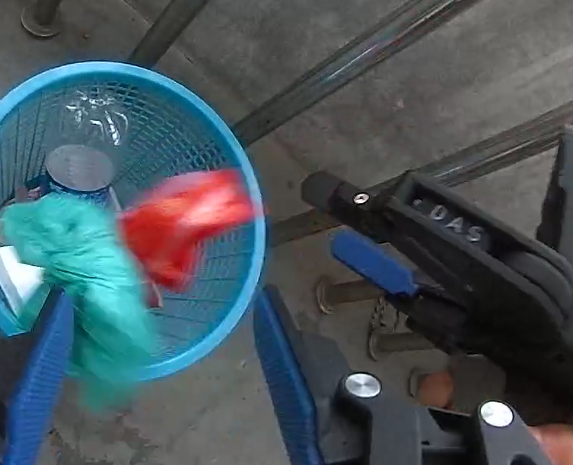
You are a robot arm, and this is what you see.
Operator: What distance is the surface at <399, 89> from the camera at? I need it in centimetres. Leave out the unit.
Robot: 55.2
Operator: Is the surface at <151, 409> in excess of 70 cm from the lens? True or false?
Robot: false
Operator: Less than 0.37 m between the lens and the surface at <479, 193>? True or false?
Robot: false
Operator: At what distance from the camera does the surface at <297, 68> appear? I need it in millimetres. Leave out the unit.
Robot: 590
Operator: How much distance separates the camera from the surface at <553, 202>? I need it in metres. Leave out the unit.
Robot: 0.177
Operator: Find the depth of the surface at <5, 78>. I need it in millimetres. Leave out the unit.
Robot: 476
